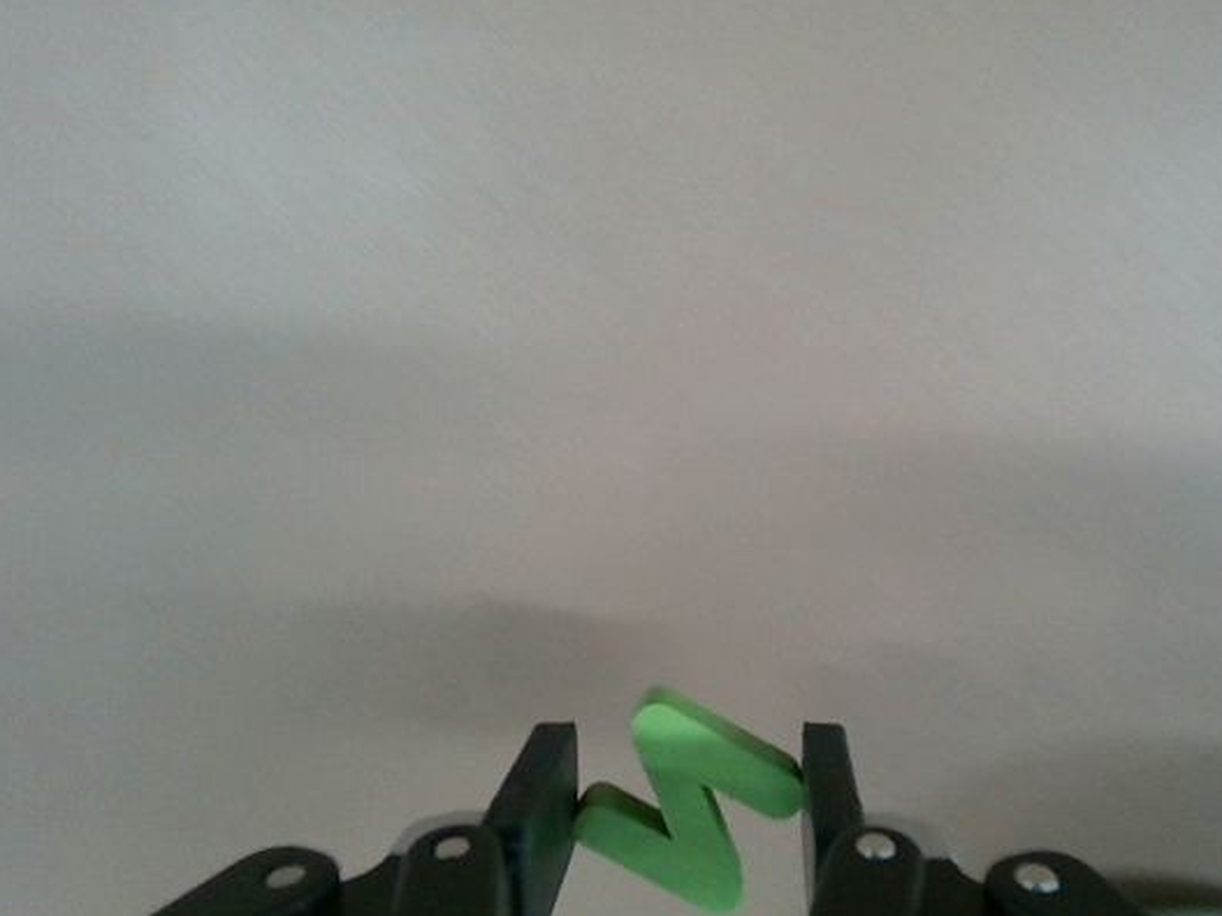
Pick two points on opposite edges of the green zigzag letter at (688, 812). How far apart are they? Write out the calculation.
Actual span ≈ 2.9 cm
Edge pixels: (651, 879), (737, 727)
Span in pixels = sqrt((737 - 651)^2 + (879 - 727)^2) = 175 px
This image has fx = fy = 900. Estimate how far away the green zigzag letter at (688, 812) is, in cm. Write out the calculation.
Depth = focal length * actual span / span in pixels = 900 * 2.9 / 175 = 14.9 cm
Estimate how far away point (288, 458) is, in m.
0.23
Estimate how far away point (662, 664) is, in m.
0.24
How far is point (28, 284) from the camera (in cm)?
22.3
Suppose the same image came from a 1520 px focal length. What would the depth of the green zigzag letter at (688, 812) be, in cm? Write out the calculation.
Depth = focal length * actual span / span in pixels = 1520 * 2.9 / 175 = 25.2 cm
